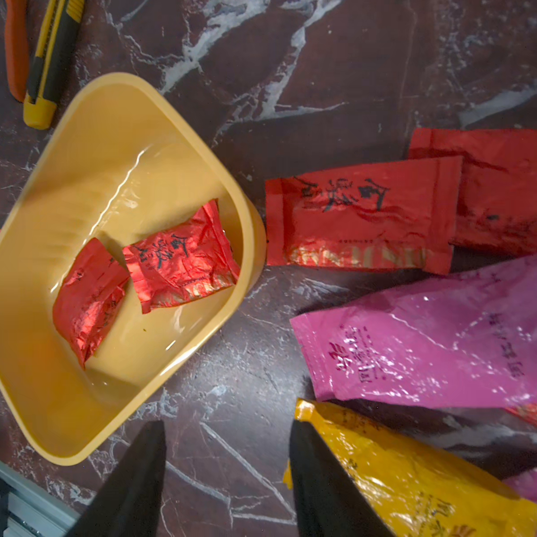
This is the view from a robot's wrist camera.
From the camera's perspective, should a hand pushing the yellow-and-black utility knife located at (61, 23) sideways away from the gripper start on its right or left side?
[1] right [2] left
[1]
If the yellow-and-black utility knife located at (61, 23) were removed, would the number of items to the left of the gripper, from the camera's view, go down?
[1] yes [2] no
[1]
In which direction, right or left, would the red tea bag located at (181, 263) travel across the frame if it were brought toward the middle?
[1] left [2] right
[2]
